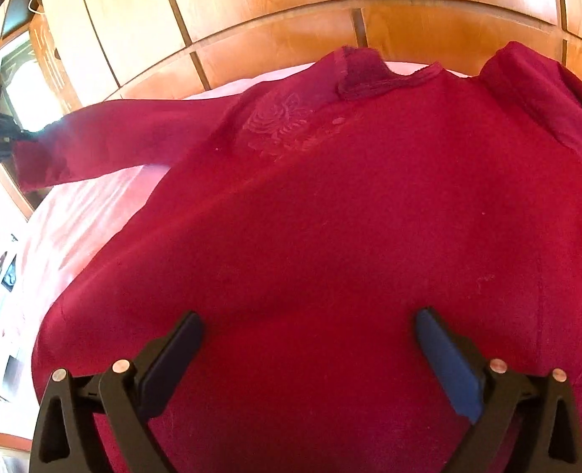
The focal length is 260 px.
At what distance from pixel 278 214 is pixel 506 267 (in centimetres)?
12.6

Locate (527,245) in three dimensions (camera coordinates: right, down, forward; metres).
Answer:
(0.125, 0.004, 0.095)

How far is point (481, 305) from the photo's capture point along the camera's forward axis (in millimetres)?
90

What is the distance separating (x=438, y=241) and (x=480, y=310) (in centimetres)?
4.1

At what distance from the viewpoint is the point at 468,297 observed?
0.310 feet

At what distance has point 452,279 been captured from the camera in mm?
102

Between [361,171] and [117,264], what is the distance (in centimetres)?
16.7

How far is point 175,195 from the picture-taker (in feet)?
0.645

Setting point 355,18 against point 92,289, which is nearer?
point 92,289

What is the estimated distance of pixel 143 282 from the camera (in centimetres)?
13.1

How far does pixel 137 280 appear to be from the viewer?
0.432ft

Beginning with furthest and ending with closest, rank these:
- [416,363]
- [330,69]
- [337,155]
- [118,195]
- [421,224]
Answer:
[118,195] > [330,69] > [337,155] > [421,224] > [416,363]

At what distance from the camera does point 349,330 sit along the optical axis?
102 millimetres

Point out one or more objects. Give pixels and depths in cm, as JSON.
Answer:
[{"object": "tone-on-tone embroidered rose motif", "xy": [280, 125], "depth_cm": 22.9}]

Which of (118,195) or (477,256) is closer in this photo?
(477,256)

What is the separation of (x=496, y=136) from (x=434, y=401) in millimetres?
187

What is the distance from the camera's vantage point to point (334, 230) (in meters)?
0.131

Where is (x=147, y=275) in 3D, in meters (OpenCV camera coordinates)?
(-0.084, 0.022, 0.133)
